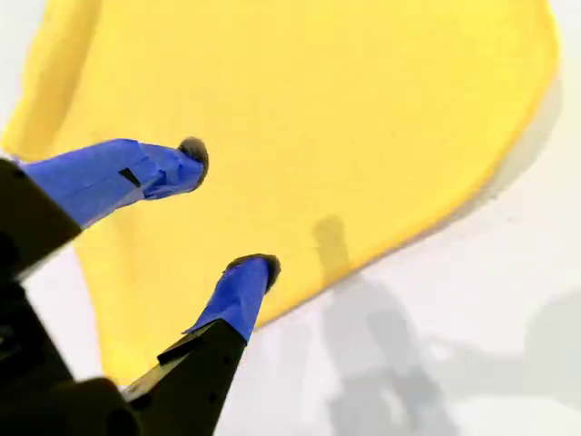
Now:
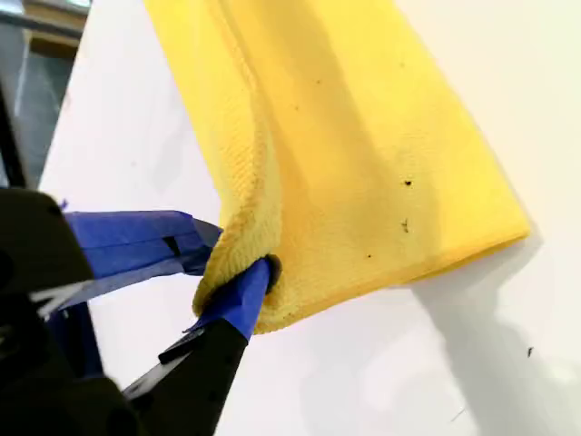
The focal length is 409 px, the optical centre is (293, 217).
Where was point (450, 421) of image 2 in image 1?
out of view
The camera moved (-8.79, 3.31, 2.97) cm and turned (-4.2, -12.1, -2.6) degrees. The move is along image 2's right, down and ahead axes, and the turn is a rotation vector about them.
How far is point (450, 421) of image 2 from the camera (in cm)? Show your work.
Match in image 1: out of view, so can't triangulate
Estimated depth ~ 21.2 cm
